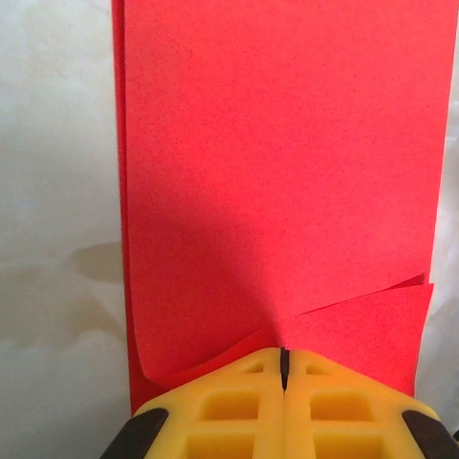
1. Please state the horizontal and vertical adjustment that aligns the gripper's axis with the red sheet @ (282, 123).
left by 0.001m; up by 0.056m
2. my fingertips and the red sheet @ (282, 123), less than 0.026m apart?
nope
